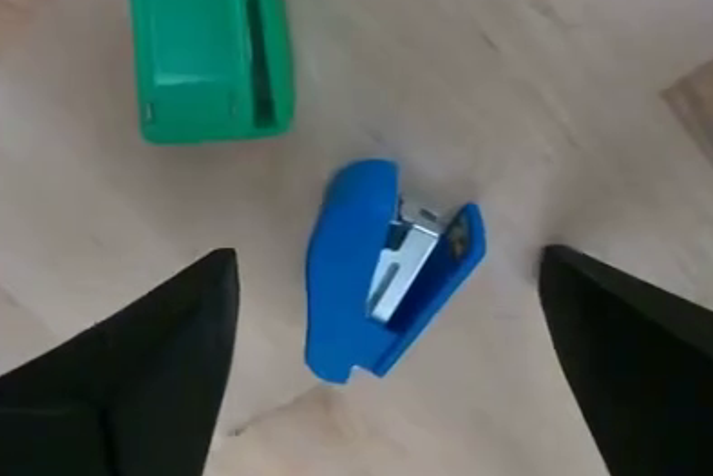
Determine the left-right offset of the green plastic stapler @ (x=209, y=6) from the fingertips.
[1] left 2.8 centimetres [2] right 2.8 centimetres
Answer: [1] left 2.8 centimetres
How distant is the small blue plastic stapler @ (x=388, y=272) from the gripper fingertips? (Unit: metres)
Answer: 0.011 metres
